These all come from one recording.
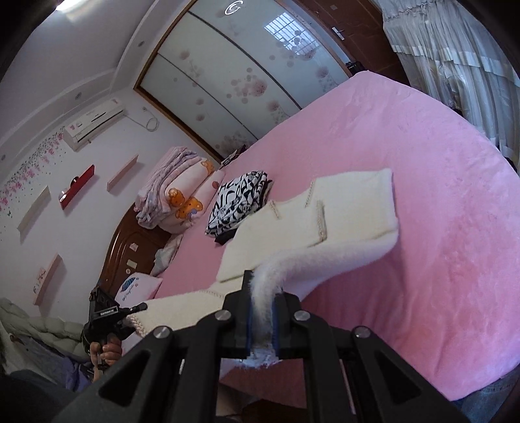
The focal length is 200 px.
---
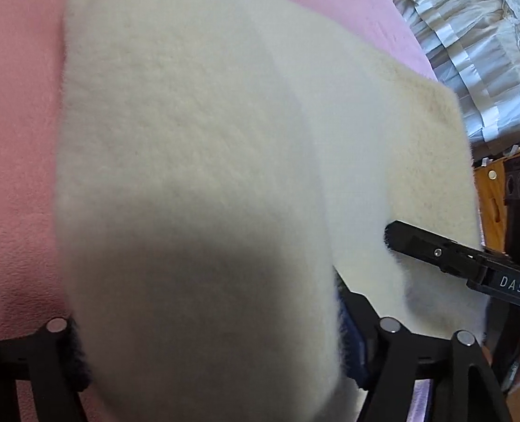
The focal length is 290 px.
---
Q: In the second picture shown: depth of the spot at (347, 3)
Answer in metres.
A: 0.32
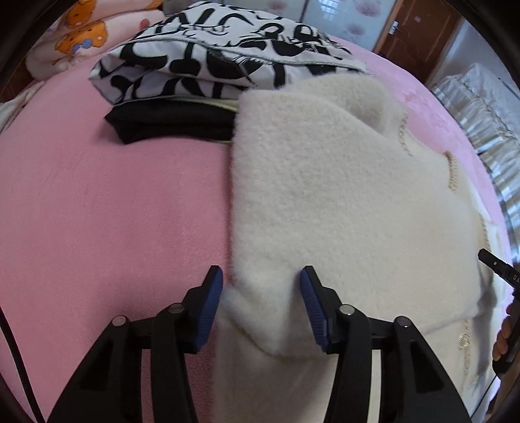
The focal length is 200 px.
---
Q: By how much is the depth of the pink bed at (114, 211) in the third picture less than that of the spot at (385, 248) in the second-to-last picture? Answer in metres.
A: 0.06
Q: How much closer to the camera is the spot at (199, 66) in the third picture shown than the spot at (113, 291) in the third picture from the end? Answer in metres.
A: 1.09
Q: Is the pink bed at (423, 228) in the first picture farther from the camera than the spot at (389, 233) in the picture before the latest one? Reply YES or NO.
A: YES.
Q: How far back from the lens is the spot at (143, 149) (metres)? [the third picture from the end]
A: 1.93
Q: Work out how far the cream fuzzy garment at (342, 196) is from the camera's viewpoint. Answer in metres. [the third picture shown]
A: 0.14
